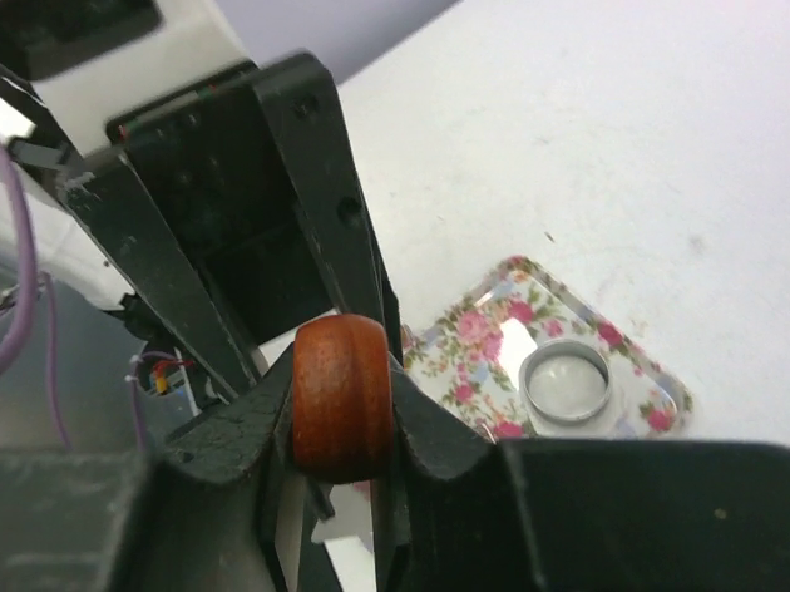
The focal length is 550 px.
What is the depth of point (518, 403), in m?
0.50
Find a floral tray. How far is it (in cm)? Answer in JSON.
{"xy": [521, 310], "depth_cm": 53.5}
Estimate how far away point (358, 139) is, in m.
0.73
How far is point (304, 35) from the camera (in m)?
0.77
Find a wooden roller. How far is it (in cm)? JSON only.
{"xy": [344, 413], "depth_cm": 8.5}
